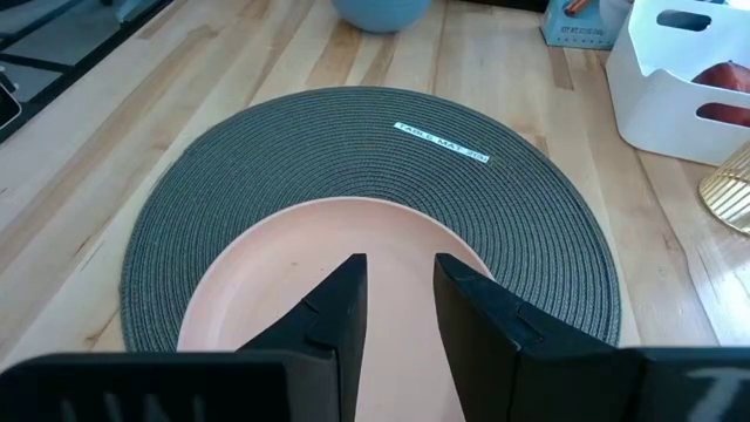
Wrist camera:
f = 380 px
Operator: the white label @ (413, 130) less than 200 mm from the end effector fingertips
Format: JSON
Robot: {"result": false}
